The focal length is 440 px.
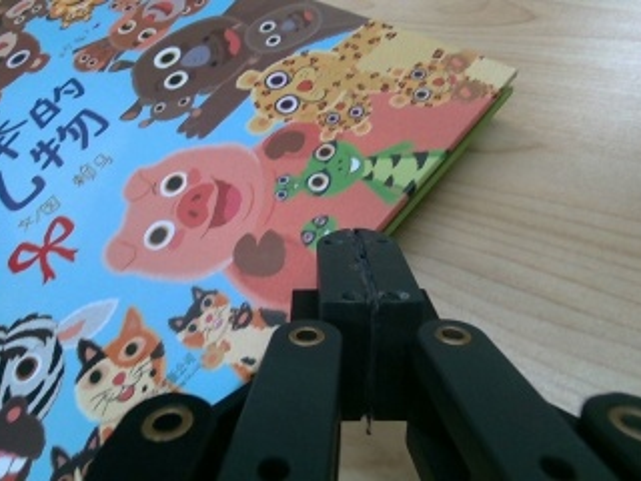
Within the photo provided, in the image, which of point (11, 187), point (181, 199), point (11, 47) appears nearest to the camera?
point (181, 199)

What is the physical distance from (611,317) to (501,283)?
2.7cm

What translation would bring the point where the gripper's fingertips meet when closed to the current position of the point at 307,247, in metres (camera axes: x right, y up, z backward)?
(-0.012, 0.005, -0.003)

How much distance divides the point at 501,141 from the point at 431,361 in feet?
0.346

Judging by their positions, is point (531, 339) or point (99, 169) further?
point (99, 169)

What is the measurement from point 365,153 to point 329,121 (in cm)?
1.8

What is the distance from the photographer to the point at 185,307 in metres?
0.115

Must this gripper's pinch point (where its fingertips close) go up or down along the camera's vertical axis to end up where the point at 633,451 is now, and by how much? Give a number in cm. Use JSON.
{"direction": "down", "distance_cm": 1.7}

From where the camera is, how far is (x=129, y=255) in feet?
0.419

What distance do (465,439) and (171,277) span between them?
9.2 cm

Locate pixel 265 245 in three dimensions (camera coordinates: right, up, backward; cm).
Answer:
(-1.5, -0.1, -11.9)

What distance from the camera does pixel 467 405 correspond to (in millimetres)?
53

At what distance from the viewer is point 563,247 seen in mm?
122

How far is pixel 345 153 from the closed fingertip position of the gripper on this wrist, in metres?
0.036

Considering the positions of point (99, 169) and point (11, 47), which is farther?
point (11, 47)

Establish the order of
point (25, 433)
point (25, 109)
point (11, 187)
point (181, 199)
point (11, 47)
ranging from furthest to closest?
point (11, 47) > point (25, 109) > point (11, 187) > point (181, 199) > point (25, 433)

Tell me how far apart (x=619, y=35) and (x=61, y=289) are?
0.675ft

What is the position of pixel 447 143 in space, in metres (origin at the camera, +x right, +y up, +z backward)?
(0.036, 0.027, -0.122)

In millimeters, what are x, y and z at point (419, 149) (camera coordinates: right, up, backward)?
(28, 26, -123)

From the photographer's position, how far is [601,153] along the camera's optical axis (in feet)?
0.439

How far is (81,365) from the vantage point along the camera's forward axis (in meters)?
0.113

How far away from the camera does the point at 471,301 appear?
0.394 ft

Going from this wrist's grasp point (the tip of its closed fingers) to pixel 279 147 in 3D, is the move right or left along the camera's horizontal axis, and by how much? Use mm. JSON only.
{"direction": "left", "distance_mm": 21}

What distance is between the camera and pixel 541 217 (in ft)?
0.419

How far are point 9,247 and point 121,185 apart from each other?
41 millimetres

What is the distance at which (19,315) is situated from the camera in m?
0.126
